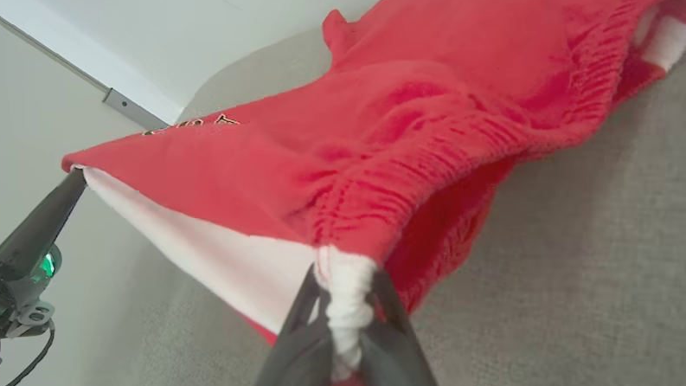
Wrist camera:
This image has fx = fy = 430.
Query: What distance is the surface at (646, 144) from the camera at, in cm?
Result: Around 17.8 cm.
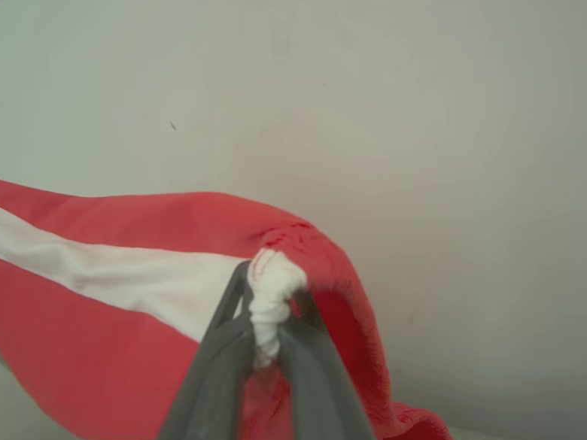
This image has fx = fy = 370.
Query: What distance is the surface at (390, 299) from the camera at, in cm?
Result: Around 37.4 cm.
